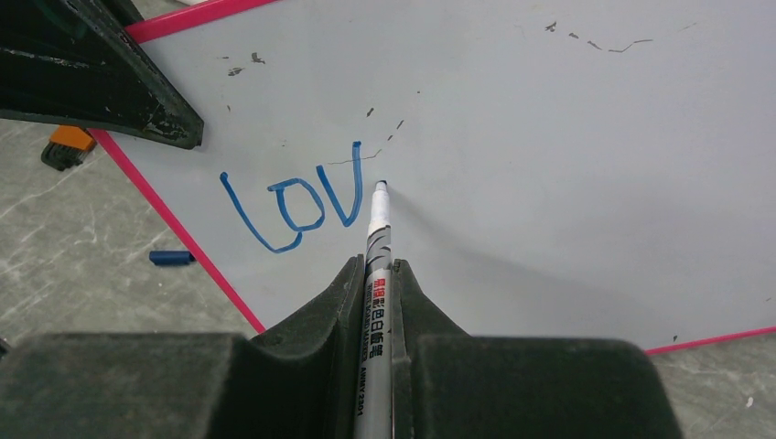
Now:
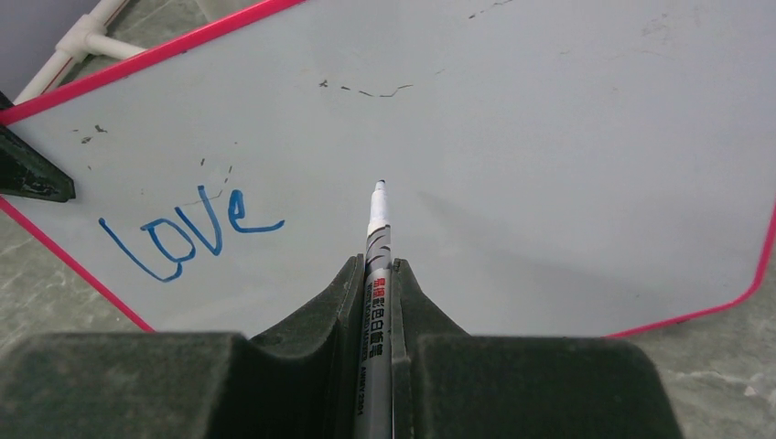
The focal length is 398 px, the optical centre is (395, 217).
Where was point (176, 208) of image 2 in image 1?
[318, 166]
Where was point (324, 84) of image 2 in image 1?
[551, 28]
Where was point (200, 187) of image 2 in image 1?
[357, 143]
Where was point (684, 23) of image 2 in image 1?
out of view
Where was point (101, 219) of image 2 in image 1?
[223, 174]
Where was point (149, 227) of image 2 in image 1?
[279, 187]
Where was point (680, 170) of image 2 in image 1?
out of view
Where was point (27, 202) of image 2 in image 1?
[142, 145]
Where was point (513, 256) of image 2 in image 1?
[669, 250]
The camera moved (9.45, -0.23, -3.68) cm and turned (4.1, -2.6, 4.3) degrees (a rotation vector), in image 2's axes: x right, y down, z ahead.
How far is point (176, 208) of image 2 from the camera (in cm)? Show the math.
Same point in image 1: (318, 166)
Lens distortion: small
With the camera's turn undone = (318, 166) rotated by (-4.1, 2.6, -4.3) degrees = (334, 200)
Shift in x = 334 − 176 = 158 px
Pixels from centre = 334 − 395 = -61 px
Depth = (focal length × move right − pixels from centre × move ahead) / shift = (398 × 9.45 − (-61) × (-3.68)) / 158 = (3761.1 − 224.48) / 158 = 3536.62 / 158 = 22.4 cm
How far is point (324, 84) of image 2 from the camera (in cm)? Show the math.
Same point in image 1: (551, 28)
Lens distortion: small
With the camera's turn undone = (551, 28) rotated by (-4.1, 2.6, -4.3) degrees = (553, 47)
Shift in x = 553 − 324 = 229 px
Pixels from centre = 553 − 395 = 158 px
Depth = (focal length × move right − pixels from centre × move ahead) / shift = (398 × 9.45 − 158 × (-3.68)) / 229 = (3761.1 − (-581.44)) / 229 = 4342.54 / 229 = 19.0 cm
